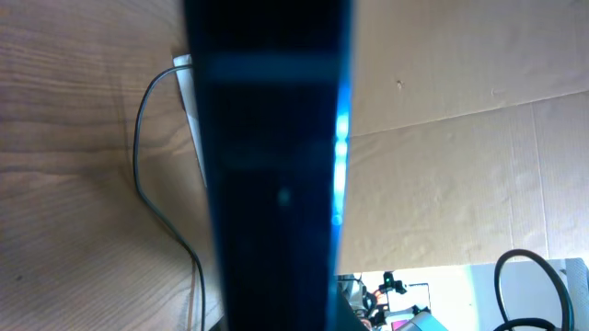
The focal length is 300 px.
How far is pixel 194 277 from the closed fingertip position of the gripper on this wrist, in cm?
36.3

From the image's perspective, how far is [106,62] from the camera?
0.324 metres

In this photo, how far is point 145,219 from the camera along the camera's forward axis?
1.121 feet

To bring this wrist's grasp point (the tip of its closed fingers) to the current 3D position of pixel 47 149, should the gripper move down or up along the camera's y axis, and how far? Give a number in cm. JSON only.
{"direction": "up", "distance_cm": 4.8}

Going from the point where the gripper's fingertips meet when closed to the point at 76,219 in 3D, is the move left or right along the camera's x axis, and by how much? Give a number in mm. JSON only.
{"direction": "left", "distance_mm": 195}

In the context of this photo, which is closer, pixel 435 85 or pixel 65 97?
pixel 65 97

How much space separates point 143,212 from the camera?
13.40 inches

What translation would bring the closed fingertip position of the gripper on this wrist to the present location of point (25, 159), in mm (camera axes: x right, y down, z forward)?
(-211, -39, 136)

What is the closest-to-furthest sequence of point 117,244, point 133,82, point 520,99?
point 117,244, point 133,82, point 520,99

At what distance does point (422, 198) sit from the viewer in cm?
82.9

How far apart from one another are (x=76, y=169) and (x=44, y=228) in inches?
2.30

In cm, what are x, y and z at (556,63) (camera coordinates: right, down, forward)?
(61.7, -24.3, 70.3)

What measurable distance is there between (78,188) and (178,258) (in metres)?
0.158

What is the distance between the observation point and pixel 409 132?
31.93 inches

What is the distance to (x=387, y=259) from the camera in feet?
2.906

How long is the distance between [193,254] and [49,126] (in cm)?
23.4

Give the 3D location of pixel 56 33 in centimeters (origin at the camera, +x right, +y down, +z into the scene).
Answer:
(-22.3, -12.3, 27.4)

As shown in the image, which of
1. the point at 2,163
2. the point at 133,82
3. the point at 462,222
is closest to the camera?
the point at 2,163

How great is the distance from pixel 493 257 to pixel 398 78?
1.813 feet

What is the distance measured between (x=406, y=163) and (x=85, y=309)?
76.1 cm

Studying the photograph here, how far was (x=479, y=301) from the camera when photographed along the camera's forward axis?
2.809 meters

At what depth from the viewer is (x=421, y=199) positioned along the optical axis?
2.725ft

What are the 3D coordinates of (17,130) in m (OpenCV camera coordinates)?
(-0.217, -0.028, 0.229)

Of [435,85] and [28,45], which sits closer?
[28,45]

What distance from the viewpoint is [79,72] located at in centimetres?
29.1

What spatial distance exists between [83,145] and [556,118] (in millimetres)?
948

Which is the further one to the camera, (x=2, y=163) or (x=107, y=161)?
(x=107, y=161)
